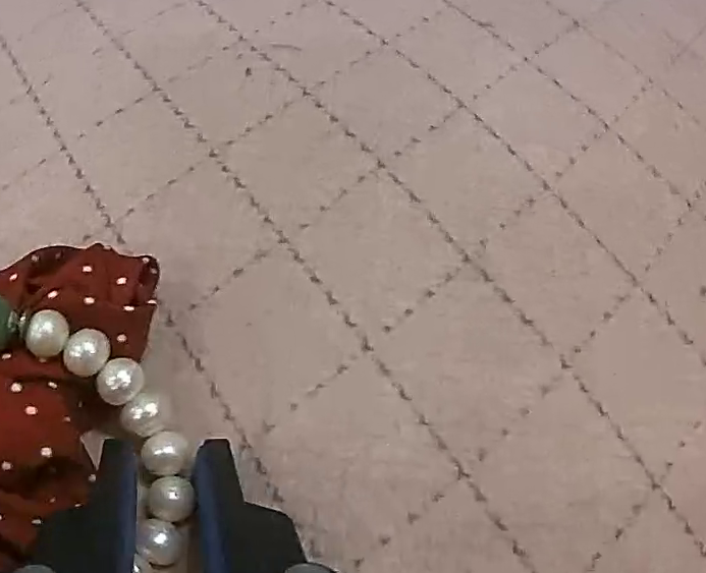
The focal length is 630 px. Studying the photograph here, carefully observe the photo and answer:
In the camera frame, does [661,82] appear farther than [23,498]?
Yes

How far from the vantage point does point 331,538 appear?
0.375 feet

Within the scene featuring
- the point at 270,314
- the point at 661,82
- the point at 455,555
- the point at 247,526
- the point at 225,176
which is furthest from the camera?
the point at 661,82

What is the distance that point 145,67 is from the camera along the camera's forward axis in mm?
185

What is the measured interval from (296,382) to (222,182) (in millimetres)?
59

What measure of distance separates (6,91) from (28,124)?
0.080 ft

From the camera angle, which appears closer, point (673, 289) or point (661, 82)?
point (673, 289)

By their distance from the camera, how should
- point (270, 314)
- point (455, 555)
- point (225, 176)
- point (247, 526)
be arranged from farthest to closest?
point (225, 176) → point (270, 314) → point (455, 555) → point (247, 526)

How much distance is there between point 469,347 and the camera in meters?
0.14

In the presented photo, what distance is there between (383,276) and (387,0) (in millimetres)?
115

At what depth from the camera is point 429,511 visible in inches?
4.65

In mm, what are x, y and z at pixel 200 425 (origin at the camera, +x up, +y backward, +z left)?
(-29, -125, 31)

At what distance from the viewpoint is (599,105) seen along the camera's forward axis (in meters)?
0.18

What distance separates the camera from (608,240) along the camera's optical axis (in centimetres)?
15.4

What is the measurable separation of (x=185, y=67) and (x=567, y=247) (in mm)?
126

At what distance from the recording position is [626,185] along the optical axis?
0.16 meters

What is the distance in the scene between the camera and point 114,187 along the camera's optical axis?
158mm

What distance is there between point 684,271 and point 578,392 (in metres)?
0.05

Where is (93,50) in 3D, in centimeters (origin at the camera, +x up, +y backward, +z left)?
(8.3, -19.1, 8.5)

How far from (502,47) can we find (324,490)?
0.15m

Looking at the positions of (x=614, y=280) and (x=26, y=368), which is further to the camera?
(x=614, y=280)

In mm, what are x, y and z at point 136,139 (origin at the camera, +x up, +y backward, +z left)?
(43, -167, 61)

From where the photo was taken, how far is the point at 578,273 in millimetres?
148
